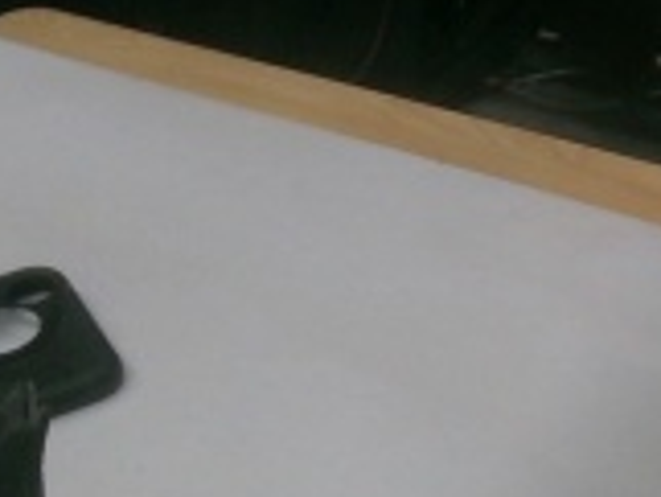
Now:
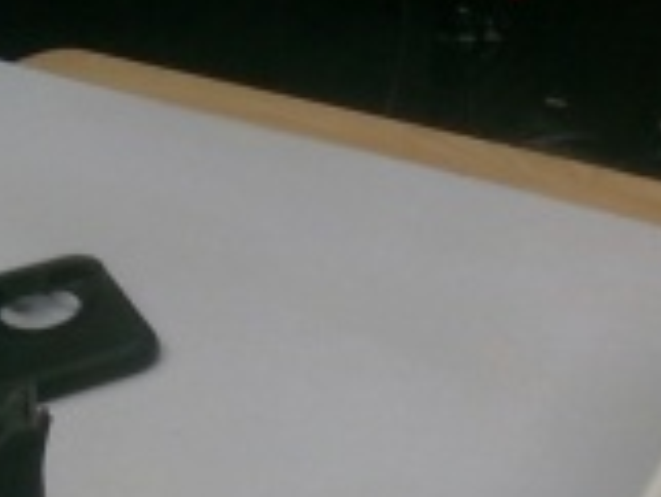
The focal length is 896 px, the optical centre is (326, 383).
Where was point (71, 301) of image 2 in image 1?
[33, 321]
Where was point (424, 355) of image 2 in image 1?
[398, 376]
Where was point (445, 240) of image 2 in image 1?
[423, 240]
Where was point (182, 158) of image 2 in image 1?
[151, 144]
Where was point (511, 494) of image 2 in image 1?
out of view
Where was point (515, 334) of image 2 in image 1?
[492, 351]
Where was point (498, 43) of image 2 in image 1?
out of view
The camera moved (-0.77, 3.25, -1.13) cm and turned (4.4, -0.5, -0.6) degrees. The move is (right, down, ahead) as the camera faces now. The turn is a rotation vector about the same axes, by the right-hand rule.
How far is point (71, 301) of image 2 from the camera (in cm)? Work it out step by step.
In image 1: (33, 321)
Lens distortion: small
Without the rotation = (33, 321) rotated by (-4.4, 0.5, 0.6) degrees = (43, 387)
Parallax in y = 387 − 301 = 86 px
Pixels from centre = 387 − 383 = 4 px
Depth = (focal length × move down − pixels from centre × move ahead) ÷ parallax = (896 × 3.25 − 4 × (-1.13)) ÷ 86 = (2912 − (-4.52)) ÷ 86 = 2916.52 ÷ 86 = 33.9 cm
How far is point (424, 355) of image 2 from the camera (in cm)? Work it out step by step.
In image 1: (398, 376)
Lens distortion: small
Without the rotation = (398, 376) rotated by (-4.4, 0.5, 0.6) degrees = (406, 446)
Parallax in y = 446 − 355 = 91 px
Pixels from centre = 446 − 383 = 63 px
Depth = (focal length × move down − pixels from centre × move ahead) ÷ parallax = (896 × 3.25 − 63 × (-1.13)) ÷ 91 = (2912 − (-71.19)) ÷ 91 = 2983.19 ÷ 91 = 32.8 cm
